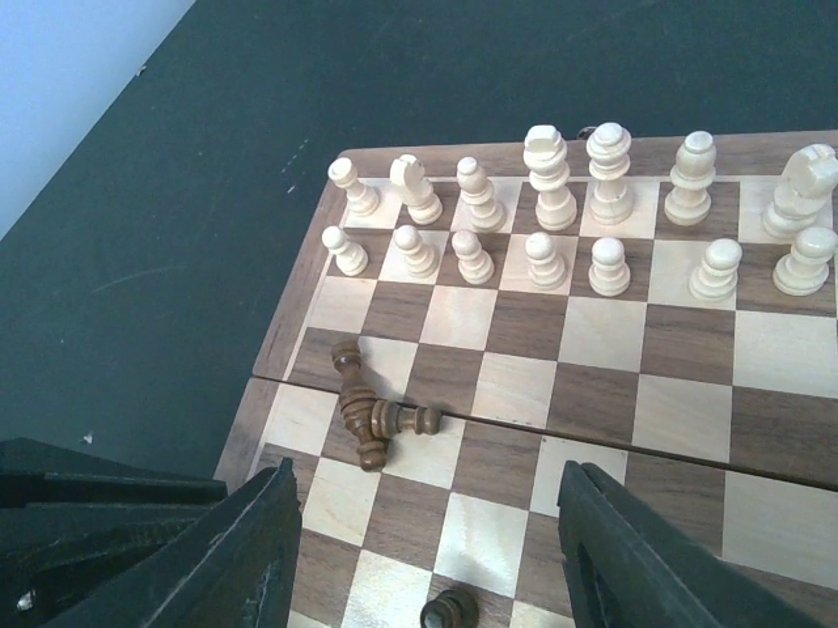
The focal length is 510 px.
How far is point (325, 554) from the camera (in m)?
0.20
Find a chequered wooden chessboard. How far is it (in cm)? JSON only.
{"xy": [461, 510], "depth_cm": 19.3}
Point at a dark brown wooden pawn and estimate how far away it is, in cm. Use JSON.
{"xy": [356, 398], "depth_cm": 21.0}
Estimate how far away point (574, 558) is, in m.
0.09
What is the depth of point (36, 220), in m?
0.45
